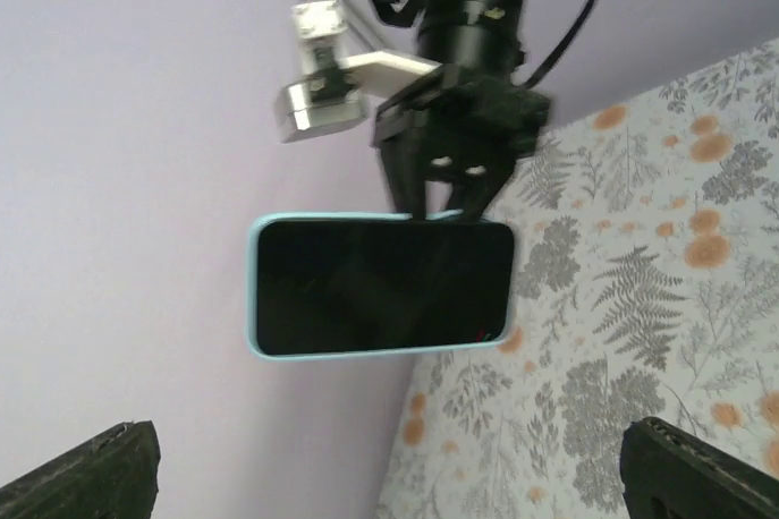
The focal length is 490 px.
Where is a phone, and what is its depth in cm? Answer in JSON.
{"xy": [378, 283], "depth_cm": 25.8}
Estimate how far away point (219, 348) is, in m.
0.541
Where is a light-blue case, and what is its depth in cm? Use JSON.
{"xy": [381, 351], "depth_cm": 26.4}
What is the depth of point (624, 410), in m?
0.481
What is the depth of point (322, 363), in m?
0.631
